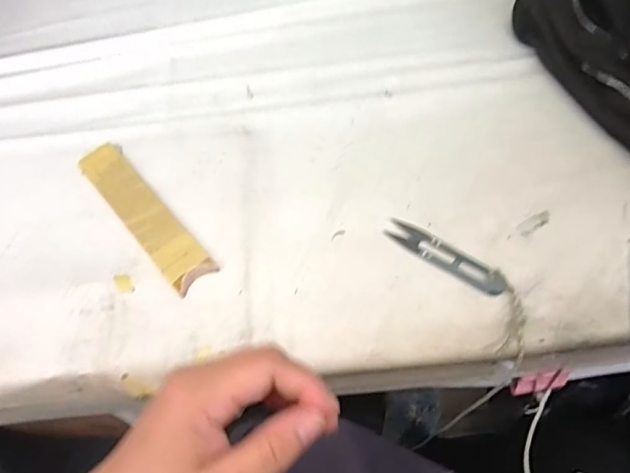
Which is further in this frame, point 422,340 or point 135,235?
point 135,235

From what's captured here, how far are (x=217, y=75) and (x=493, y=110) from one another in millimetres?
291

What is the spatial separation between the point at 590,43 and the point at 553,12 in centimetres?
5.3

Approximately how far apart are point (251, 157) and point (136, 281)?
0.15m

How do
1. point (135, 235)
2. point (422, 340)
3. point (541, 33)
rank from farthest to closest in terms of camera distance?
point (541, 33) → point (135, 235) → point (422, 340)

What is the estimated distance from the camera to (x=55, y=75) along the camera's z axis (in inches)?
20.74

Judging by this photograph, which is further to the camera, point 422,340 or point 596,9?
point 596,9

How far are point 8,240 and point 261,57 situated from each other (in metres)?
0.31

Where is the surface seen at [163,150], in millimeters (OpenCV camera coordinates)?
(-141, -80, 457)

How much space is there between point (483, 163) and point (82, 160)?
1.201 feet

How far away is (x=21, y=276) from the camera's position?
38.2 centimetres

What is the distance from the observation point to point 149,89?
0.52 metres

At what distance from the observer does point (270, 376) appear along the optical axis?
0.747ft

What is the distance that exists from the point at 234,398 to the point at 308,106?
1.107 feet

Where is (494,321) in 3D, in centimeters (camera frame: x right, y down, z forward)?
(13.5, 6.4, 36.2)

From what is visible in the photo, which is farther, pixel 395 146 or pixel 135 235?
pixel 395 146

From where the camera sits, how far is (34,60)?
543mm

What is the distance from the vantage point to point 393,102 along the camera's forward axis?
477 millimetres

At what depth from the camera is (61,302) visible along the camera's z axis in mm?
366

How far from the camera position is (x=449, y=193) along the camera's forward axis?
0.43 m

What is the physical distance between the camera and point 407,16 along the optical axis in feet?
1.84

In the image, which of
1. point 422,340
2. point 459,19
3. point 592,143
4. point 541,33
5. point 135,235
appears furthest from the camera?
point 459,19

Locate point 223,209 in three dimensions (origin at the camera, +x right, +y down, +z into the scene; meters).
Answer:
(-0.077, -0.023, 0.413)
